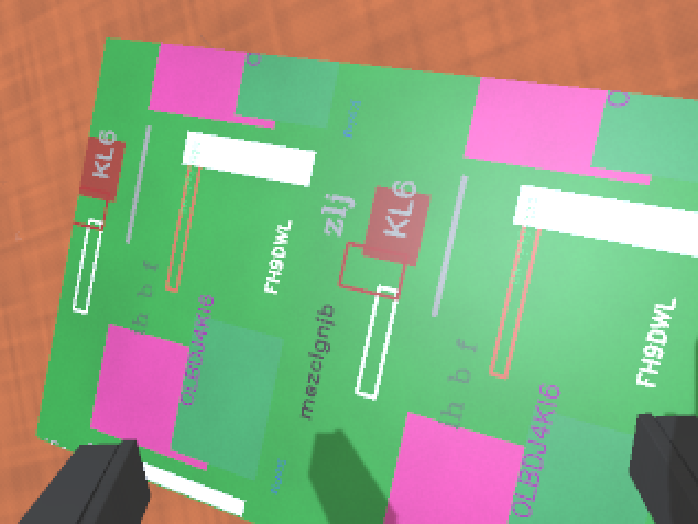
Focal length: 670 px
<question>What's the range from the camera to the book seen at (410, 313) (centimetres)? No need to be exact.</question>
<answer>Depth: 16 centimetres.</answer>
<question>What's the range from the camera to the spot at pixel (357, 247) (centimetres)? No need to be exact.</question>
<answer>Depth: 17 centimetres.</answer>
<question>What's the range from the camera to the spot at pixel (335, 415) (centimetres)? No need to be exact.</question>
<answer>Depth: 17 centimetres.</answer>
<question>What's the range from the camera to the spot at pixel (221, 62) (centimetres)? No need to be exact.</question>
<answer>Depth: 19 centimetres.</answer>
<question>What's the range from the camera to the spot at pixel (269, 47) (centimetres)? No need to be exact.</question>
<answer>Depth: 20 centimetres.</answer>
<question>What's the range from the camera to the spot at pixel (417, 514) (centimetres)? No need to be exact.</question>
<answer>Depth: 16 centimetres.</answer>
